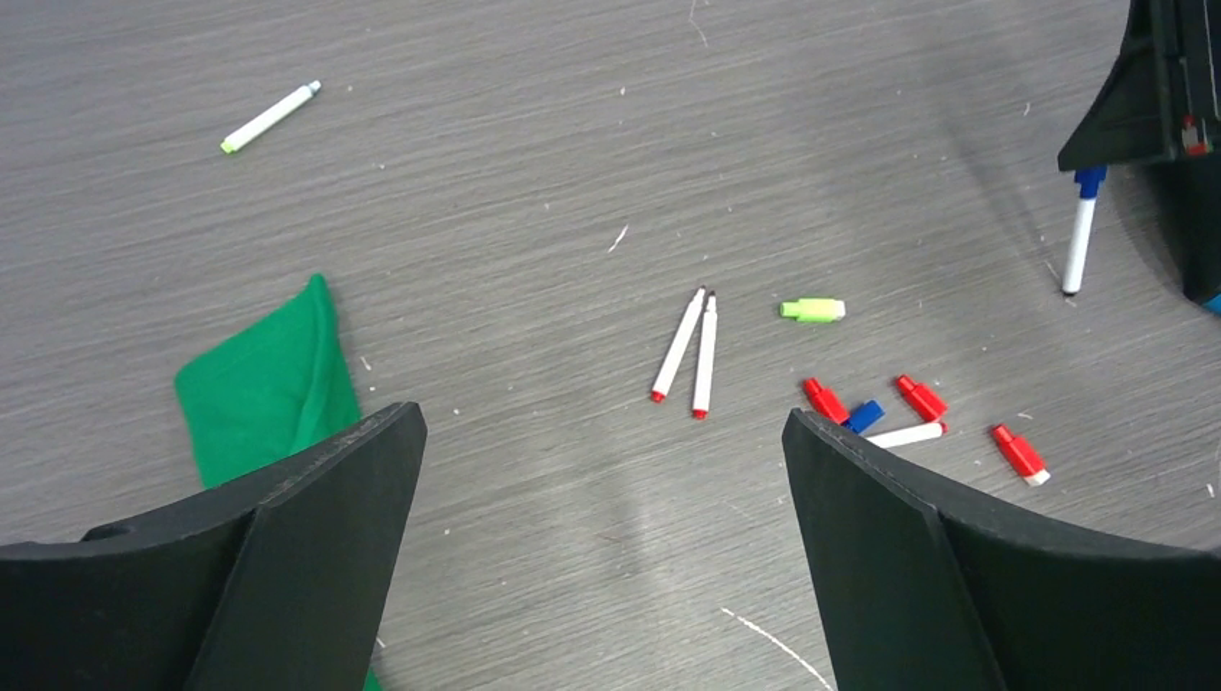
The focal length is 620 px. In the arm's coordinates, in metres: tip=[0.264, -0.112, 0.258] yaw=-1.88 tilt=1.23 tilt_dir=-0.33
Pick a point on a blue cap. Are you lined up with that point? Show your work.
Blue cap: pixel (867, 413)
Where the gripper would land if it went straight down: (581, 516)
Error right in the image: about 0.179 m
Error up in the image: about 0.062 m
Image right, in the arm's axes = (cos(yaw), sin(yaw)) = (cos(-1.88), sin(-1.88)) = (-0.304, -0.953)
Image up, in the arm's axes = (-sin(yaw), cos(yaw)) = (0.953, -0.304)
Move = error right * image right + error up * image up = 0.179 * (-0.304, -0.953) + 0.062 * (0.953, -0.304) = (0.005, -0.189) m
New position = tip + move = (0.264, -0.112) + (0.005, -0.189) = (0.269, -0.301) m
Length of the move = sqrt(0.005^2 + (-0.189)^2) = 0.189 m
Lined up (within 0.02 m)? 0.189 >= 0.02, so no
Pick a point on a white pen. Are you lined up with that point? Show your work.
White pen: pixel (303, 94)
Where the gripper would land if it went straight down: (581, 516)
Error right in the image: about -0.206 m
Error up in the image: about 0.290 m
Image right, in the arm's axes = (cos(yaw), sin(yaw)) = (cos(-1.88), sin(-1.88)) = (-0.304, -0.953)
Image up, in the arm's axes = (-sin(yaw), cos(yaw)) = (0.953, -0.304)
Move = error right * image right + error up * image up = -0.206 * (-0.304, -0.953) + 0.290 * (0.953, -0.304) = (0.339, 0.108) m
New position = tip + move = (0.264, -0.112) + (0.339, 0.108) = (0.603, -0.004) m
Length of the move = sqrt(0.339^2 + 0.108^2) = 0.356 m
Lined up (within 0.02 m)? 0.356 >= 0.02, so no
